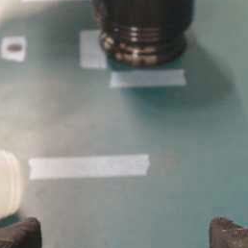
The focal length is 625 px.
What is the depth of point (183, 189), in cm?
35.8
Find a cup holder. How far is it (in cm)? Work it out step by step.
Position in the image: (142, 14)
Opposite edges: (97, 21), (191, 21)
Apparent span = 191 - 97 = 94 px
Real span ≈ 6.6 cm
Depth = focal length * real span / apparent span = 625 * 6.6 / 94 = 43.9 cm
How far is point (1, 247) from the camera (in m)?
0.125
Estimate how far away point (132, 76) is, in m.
0.434
